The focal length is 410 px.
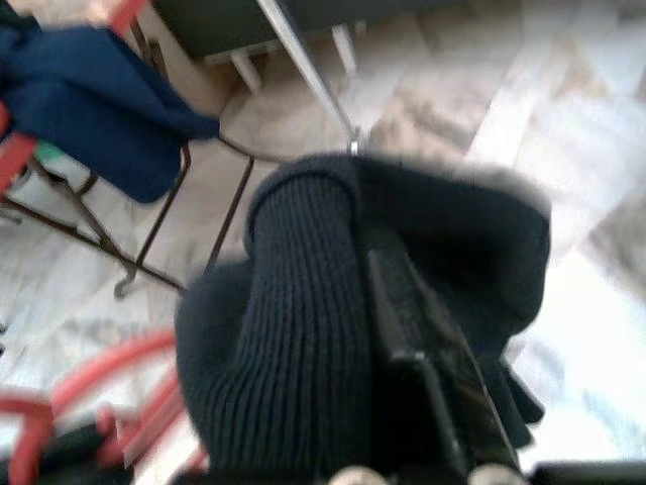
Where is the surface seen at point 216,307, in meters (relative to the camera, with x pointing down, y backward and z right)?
(0.012, -0.068, -0.018)

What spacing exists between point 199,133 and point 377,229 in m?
0.472

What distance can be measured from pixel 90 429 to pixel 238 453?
0.153m

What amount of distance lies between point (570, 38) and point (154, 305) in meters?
1.351

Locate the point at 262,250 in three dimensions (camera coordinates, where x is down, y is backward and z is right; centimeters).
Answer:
(0.2, -6.9, -1.0)

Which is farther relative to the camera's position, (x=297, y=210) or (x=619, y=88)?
(x=619, y=88)

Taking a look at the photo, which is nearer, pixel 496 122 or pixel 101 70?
pixel 101 70

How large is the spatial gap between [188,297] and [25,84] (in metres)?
0.389

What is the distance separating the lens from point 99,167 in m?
0.395

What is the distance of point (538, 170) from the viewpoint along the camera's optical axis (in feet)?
3.006

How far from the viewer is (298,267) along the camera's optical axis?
6.3cm

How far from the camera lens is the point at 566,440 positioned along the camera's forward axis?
2.155ft

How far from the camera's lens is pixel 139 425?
18.0 centimetres

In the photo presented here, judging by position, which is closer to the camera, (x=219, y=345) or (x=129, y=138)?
(x=219, y=345)

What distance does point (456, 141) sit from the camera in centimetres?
104.3

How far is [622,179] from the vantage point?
838 millimetres

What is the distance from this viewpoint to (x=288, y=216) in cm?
6.9
